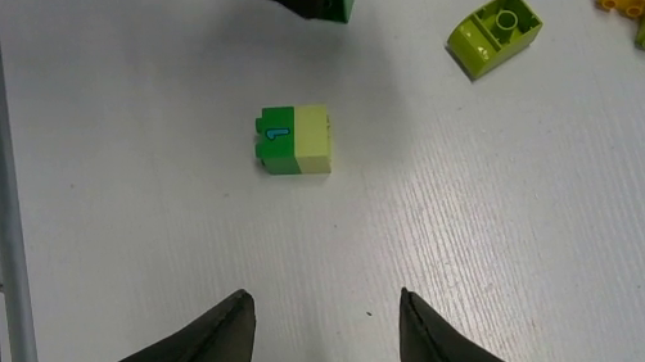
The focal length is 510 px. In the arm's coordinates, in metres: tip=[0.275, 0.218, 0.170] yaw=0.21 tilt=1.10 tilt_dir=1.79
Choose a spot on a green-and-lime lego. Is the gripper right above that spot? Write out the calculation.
Green-and-lime lego: at (505, 25)
Going straight down, the gripper lands at: (340, 330)
Gap right in the picture ≈ 0.103 m
Gap up in the picture ≈ 0.192 m
Picture right, in the arm's axes = (cos(yaw), sin(yaw)) = (cos(0.21), sin(0.21)) = (0.978, 0.208)
Picture up, in the arm's axes = (-sin(yaw), cos(yaw)) = (-0.208, 0.978)
Move = gap right × picture right + gap up × picture up = 0.103 × (0.978, 0.208) + 0.192 × (-0.208, 0.978) = (0.061, 0.209) m
New position = tip + move = (0.275, 0.218) + (0.061, 0.209) = (0.336, 0.427) m
Length of the move = √(0.061² + 0.209²) = 0.218 m
Lined up (within 0.02 m)? 0.218 ≥ 0.02, so no
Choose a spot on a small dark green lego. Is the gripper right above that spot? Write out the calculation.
Small dark green lego: at (337, 9)
Going straight down, the gripper lands at: (340, 330)
Gap right in the picture ≈ -0.004 m
Gap up in the picture ≈ 0.189 m
Picture right, in the arm's axes = (cos(yaw), sin(yaw)) = (cos(0.21), sin(0.21)) = (0.978, 0.208)
Picture up, in the arm's axes = (-sin(yaw), cos(yaw)) = (-0.208, 0.978)
Move = gap right × picture right + gap up × picture up = -0.004 × (0.978, 0.208) + 0.189 × (-0.208, 0.978) = (-0.043, 0.184) m
New position = tip + move = (0.275, 0.218) + (-0.043, 0.184) = (0.232, 0.402) m
Length of the move = √((-0.043)² + 0.184²) = 0.189 m
Lined up (within 0.02 m)? 0.189 ≥ 0.02, so no
